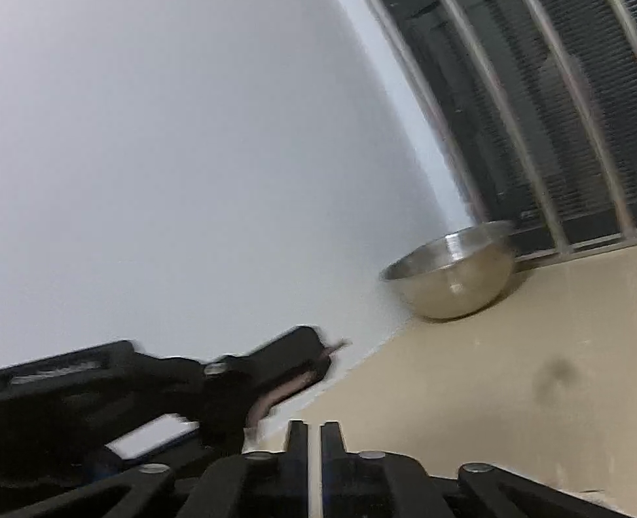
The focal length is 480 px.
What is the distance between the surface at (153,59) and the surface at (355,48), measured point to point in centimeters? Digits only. 46.5
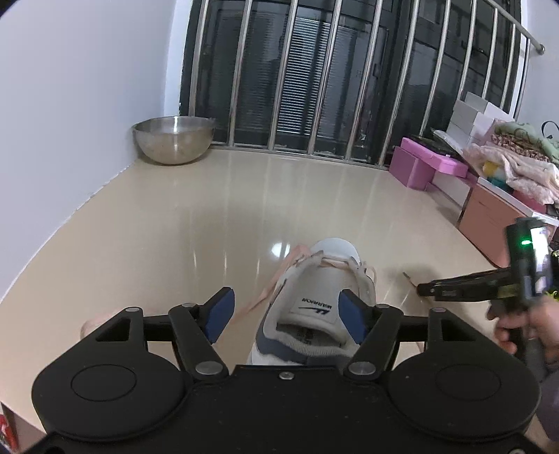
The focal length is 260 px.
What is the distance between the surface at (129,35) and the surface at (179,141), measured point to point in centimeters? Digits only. 31.9
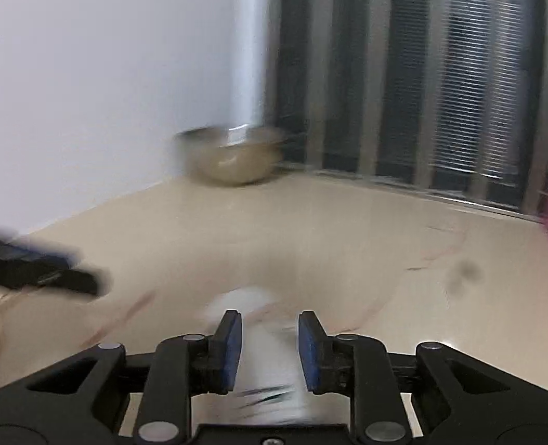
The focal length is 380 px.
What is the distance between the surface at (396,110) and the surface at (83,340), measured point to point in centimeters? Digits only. 75.8
